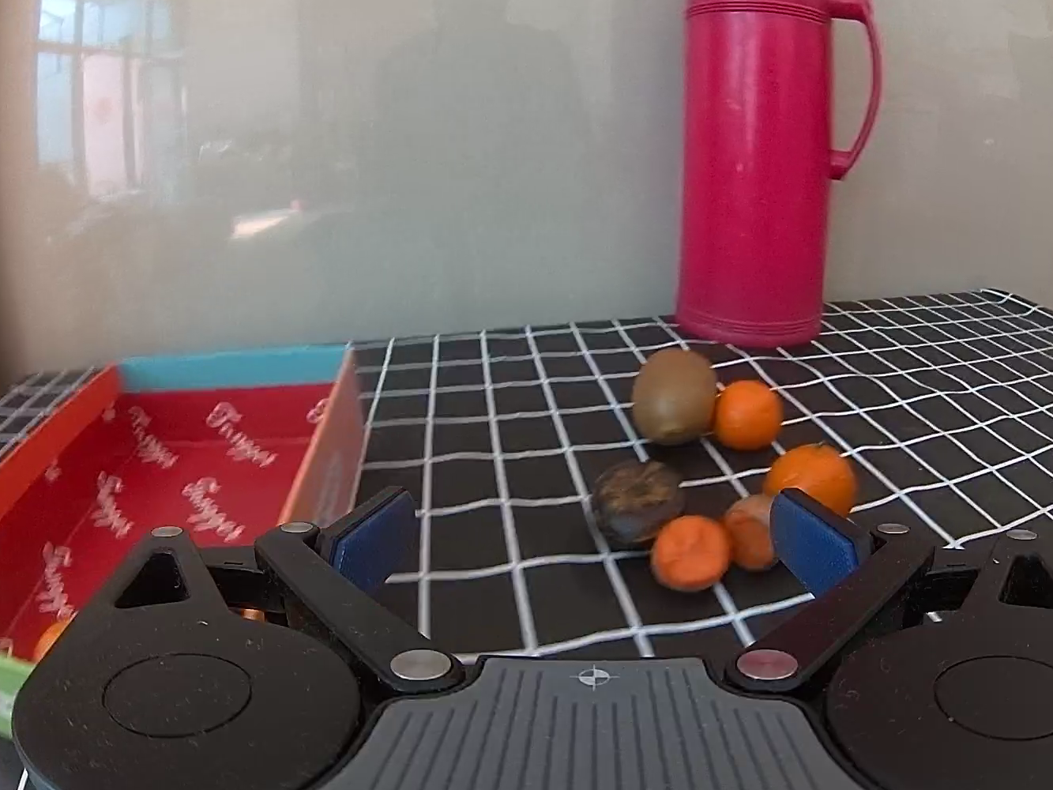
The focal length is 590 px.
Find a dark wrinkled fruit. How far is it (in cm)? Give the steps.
Location: (636, 499)
Edge pixels: (593, 512), (682, 492)
Span in pixels = sqrt((682 - 593)^2 + (512 - 492)^2) = 91 px
Physical span: about 3.8 cm
Distance = focal length * physical span / span in pixels = 590 * 3.8 / 91 = 24.6 cm
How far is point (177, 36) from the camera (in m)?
0.380
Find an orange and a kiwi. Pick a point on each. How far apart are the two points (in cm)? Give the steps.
Orange: pixel (750, 411), depth: about 30.9 cm
Kiwi: pixel (675, 385), depth: about 31.5 cm
Offset in the image plane: about 4.3 cm
Depth offset = 31.5 - 30.9 = 0.6 cm
Straight-line distance = sqrt(offset in the image plane^2 + depth offset^2) = sqrt(4.3^2 + 0.6^2) = 4.3 cm
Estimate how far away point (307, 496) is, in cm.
19.0
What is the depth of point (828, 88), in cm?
42.3
